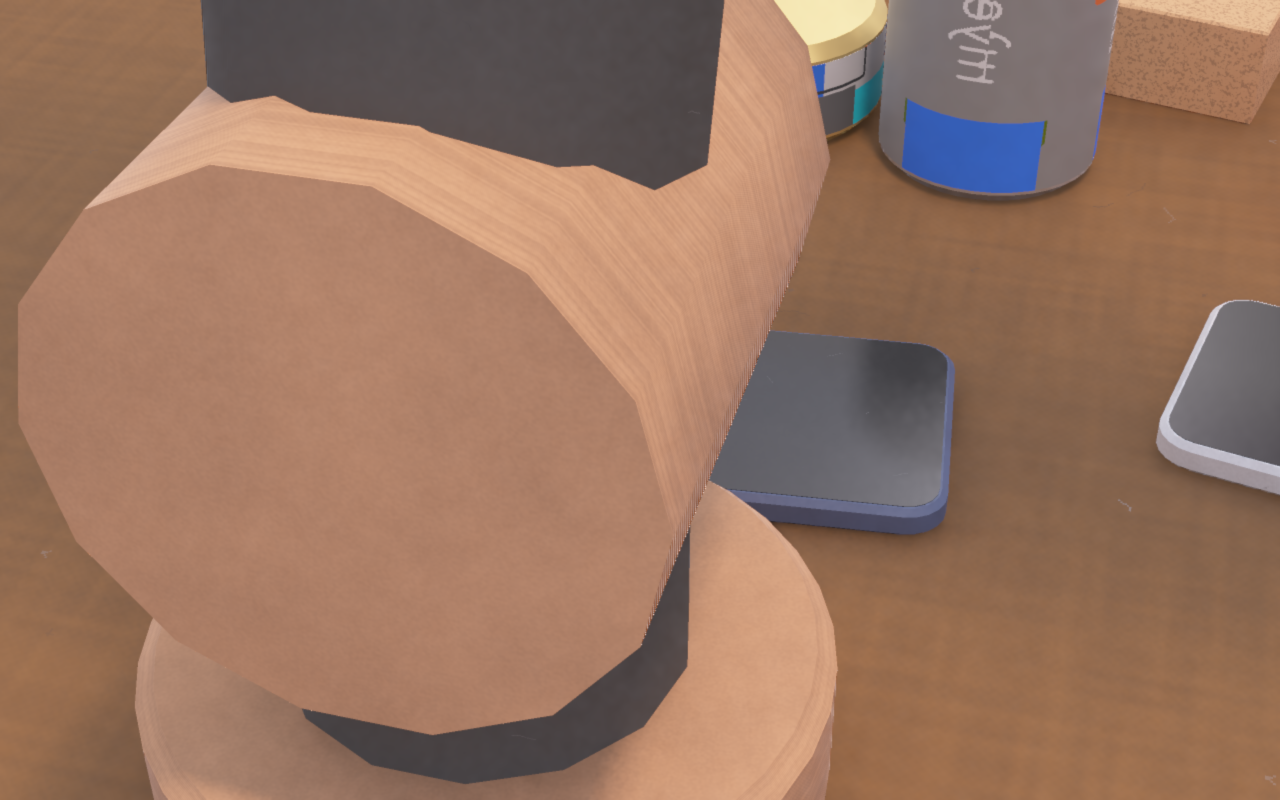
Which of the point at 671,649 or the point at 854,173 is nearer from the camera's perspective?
the point at 671,649

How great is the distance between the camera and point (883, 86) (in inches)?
22.90

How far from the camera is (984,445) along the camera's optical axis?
476 millimetres

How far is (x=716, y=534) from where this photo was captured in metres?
0.395

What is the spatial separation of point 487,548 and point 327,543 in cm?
2.6

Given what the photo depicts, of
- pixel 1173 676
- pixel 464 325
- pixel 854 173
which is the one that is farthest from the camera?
pixel 854 173

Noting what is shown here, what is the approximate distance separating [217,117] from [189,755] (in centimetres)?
12.8

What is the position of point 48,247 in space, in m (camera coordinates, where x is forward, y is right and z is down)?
(0.553, -0.170, -0.044)

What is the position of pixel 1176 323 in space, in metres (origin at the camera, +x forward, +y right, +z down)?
(0.519, 0.145, -0.021)

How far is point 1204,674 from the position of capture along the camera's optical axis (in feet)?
1.348

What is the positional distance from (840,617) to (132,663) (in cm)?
15.5

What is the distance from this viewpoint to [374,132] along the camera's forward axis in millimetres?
261

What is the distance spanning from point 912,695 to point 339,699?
144 mm

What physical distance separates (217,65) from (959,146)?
1.044 feet

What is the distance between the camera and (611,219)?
0.271 m

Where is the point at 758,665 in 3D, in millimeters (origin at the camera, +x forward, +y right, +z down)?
(364, 22, 50)

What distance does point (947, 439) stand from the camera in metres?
0.466

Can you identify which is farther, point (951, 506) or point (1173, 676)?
point (951, 506)

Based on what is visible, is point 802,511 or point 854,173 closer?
point 802,511

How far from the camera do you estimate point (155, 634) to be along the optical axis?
374mm

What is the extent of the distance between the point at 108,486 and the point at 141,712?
0.078 metres

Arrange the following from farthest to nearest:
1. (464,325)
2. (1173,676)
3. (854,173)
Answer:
(854,173), (1173,676), (464,325)

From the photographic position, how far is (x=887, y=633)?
42.2cm
